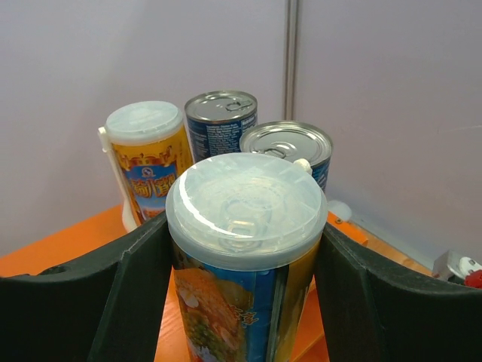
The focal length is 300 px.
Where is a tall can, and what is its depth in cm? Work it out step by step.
Position in the image: (246, 213)
Edge pixels: (174, 257), (315, 257)
Size in pixels = 315 - 174 = 141 px
Physical size ~ 5.5 cm
Distance = focal length * physical size / size in pixels = 300 * 5.5 / 141 = 11.7 cm
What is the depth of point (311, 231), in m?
0.107
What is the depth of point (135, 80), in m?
0.582
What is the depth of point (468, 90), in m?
0.533
